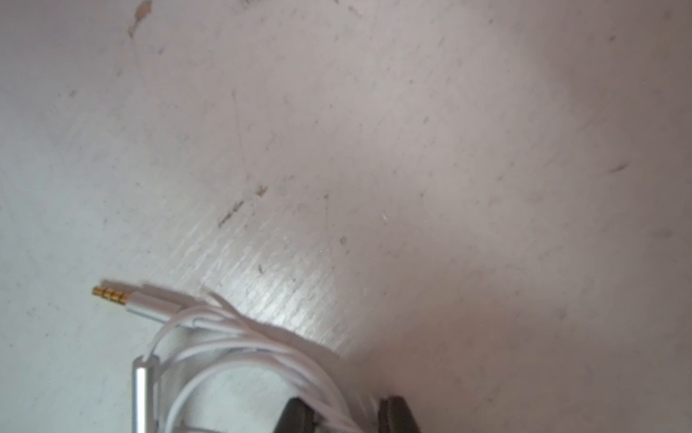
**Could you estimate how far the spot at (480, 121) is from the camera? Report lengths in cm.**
Looks like 8.8 cm.

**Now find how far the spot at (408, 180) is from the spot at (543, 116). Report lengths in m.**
Estimated: 0.036 m.

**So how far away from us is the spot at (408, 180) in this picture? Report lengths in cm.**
Maybe 9.2 cm.

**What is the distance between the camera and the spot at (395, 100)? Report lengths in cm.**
Roughly 9.1 cm.

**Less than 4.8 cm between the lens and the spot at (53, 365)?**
no

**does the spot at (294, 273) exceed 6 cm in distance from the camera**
yes

